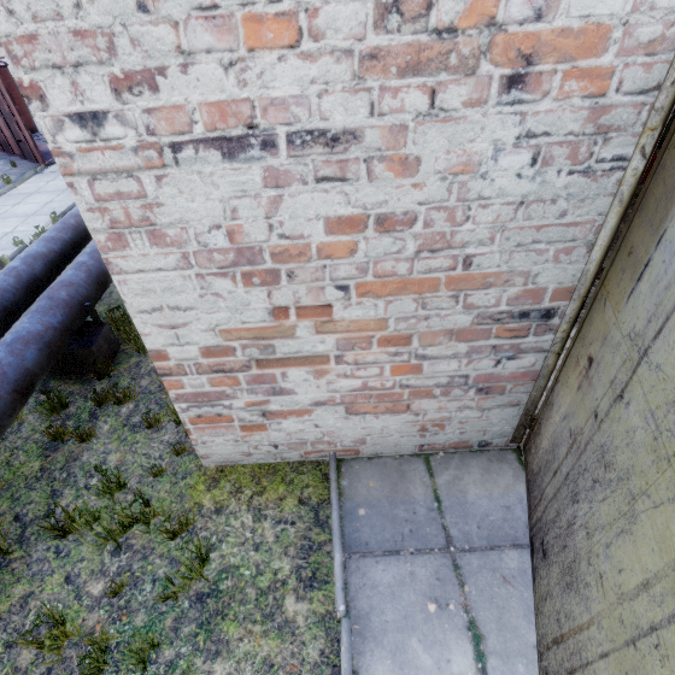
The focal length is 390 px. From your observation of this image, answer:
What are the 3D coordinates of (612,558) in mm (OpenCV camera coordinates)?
(1455, 1172, 2150)

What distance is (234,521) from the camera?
3867mm

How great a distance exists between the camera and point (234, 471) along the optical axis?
427cm

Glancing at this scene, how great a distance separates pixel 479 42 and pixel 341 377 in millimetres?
2507

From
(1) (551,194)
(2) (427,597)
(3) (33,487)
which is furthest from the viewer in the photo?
(3) (33,487)

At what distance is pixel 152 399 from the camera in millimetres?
5094

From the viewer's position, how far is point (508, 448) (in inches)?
173

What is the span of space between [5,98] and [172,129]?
53.2 ft

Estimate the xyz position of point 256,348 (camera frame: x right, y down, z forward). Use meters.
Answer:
(-0.69, 0.09, 3.21)

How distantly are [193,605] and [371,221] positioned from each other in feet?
11.5

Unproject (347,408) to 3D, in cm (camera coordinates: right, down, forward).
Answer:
(9, 68, 379)

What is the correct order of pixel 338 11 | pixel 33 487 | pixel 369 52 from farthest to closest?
pixel 33 487
pixel 369 52
pixel 338 11

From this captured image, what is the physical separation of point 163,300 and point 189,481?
233cm

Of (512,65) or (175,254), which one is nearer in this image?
(512,65)

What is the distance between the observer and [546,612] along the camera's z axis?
293 cm

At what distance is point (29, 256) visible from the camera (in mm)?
5646

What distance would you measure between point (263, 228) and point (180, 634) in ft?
11.0

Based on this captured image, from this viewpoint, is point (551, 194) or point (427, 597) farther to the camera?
point (427, 597)

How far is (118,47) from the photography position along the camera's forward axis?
183 centimetres

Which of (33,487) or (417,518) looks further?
(33,487)

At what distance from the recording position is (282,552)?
3.64 metres

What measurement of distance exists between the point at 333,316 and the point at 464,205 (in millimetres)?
1211

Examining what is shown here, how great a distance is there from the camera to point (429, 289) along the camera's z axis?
9.58ft
